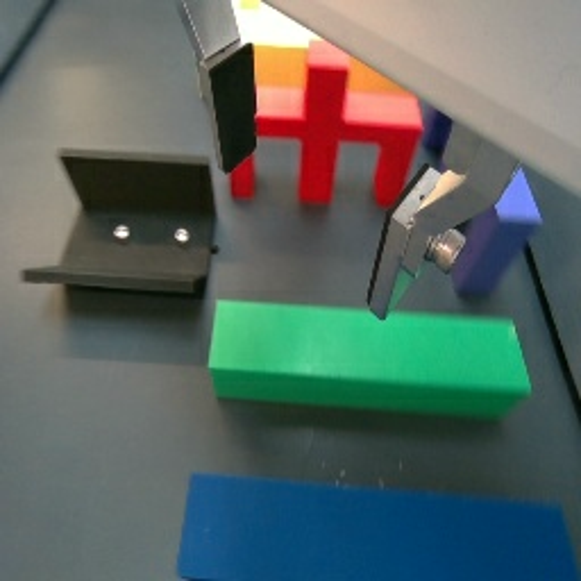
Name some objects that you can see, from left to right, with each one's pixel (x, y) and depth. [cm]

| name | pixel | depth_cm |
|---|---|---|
| black metal bracket | [146, 223] | 30.4 |
| blue rectangular block | [234, 527] | 17.9 |
| green rectangular block | [264, 352] | 22.2 |
| orange block | [284, 66] | 35.9 |
| red plastic block | [323, 114] | 27.1 |
| purple block | [436, 130] | 35.1 |
| purple block | [495, 237] | 24.6 |

